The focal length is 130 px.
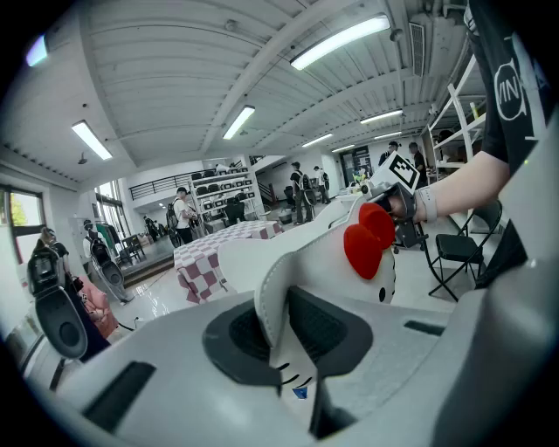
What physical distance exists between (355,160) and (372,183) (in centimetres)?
688.5

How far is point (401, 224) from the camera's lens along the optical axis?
7.51 inches

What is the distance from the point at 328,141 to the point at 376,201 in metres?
6.62

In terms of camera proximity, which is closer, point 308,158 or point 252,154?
point 252,154

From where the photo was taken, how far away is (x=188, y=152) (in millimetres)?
3306

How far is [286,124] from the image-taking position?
336.2cm

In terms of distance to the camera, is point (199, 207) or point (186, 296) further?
point (199, 207)

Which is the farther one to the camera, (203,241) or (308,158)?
(308,158)

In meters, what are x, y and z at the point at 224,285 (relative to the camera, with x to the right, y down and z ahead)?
(-0.379, 0.423, 0.793)

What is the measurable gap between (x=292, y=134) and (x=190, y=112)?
11.427ft

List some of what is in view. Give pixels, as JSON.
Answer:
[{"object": "backpack", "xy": [289, 279]}, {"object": "bow", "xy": [368, 240]}]

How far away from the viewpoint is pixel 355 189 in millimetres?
1845

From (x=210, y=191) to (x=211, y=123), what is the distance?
179.2 cm

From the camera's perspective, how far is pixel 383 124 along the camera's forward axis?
3.77m

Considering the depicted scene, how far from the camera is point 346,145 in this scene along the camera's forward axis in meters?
5.27

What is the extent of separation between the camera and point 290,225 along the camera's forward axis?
4.00 meters

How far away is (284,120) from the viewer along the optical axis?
125.56 inches

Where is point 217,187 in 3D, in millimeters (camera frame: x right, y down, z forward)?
(-1860, -1026, 3621)
